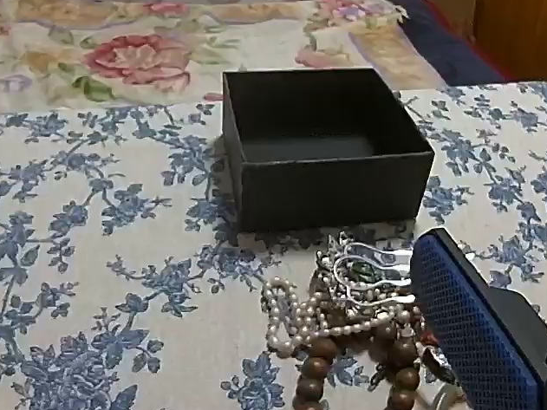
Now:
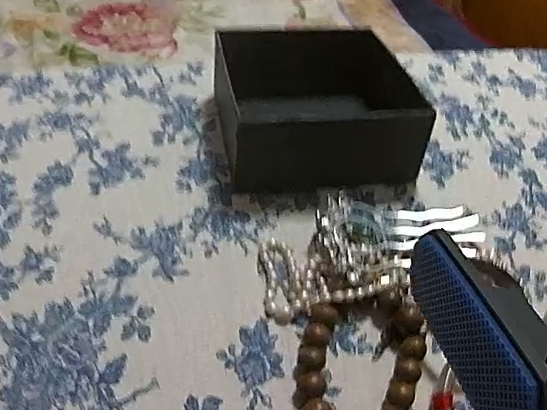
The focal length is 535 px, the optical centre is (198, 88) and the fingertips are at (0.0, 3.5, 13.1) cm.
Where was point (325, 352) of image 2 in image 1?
[323, 383]
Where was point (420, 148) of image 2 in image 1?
[420, 186]
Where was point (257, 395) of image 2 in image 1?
out of view
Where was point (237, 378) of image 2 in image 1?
[240, 407]
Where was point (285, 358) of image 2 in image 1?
[286, 389]
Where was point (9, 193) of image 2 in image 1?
[26, 232]
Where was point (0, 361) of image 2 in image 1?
[18, 390]
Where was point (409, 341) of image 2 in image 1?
[403, 373]
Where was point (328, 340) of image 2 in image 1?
[327, 372]
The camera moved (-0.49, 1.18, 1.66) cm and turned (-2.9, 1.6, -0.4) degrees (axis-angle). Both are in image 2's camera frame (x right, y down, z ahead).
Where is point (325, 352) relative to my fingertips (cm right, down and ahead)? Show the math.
Same point in image 1: (323, 383)
Lens distortion: too large to triangulate
Depth by eye ≈ 22.2 cm
Right of the camera ≈ 5.9 cm
Down from the camera ≈ 12.3 cm
Offset = (right, down, depth) - fingertips = (5.9, 12.3, 22.2) - (0.0, 3.5, 13.1) = (5.9, 8.8, 9.1) cm
Is that point where the fingertips would close? no
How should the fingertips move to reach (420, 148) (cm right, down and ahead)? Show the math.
Same point in image 1: (420, 186)
Lens distortion: too large to triangulate
Depth by eye ≈ 31.9 cm
Right of the camera ≈ 14.2 cm
Down from the camera ≈ 3.9 cm
Offset = (right, down, depth) - fingertips = (14.2, 3.9, 31.9) - (0.0, 3.5, 13.1) = (14.2, 0.4, 18.8) cm
Is that point where the fingertips would close? no
